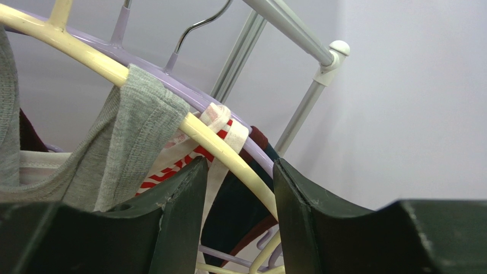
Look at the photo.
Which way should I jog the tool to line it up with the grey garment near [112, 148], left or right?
Left.
